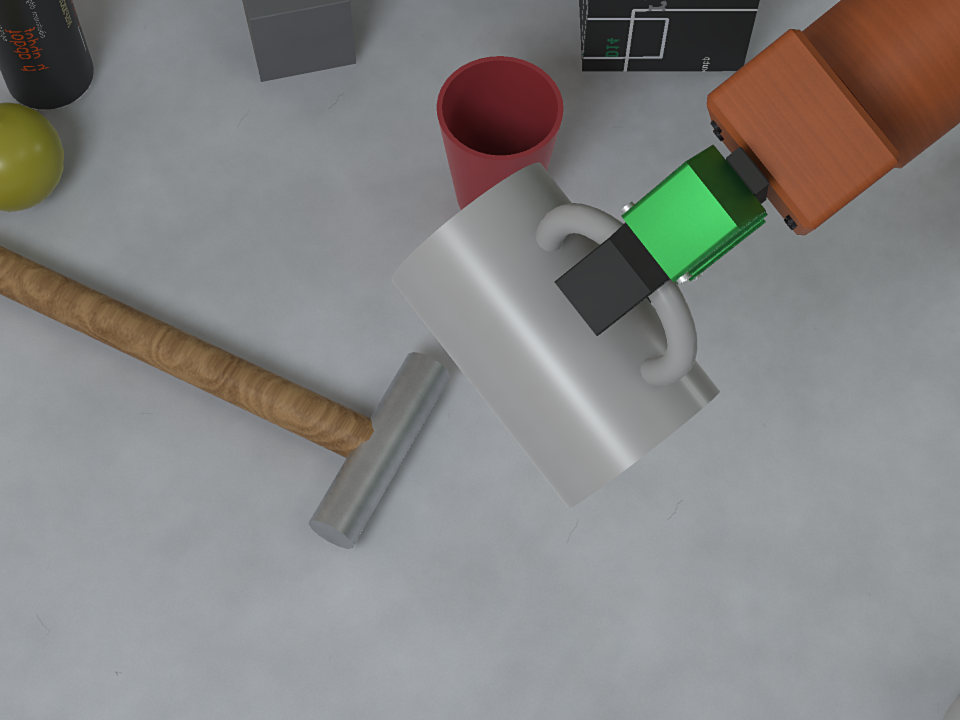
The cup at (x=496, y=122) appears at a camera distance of 949 millimetres.
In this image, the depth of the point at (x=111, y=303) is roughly 907 millimetres.
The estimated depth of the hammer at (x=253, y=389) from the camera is 883 millimetres.
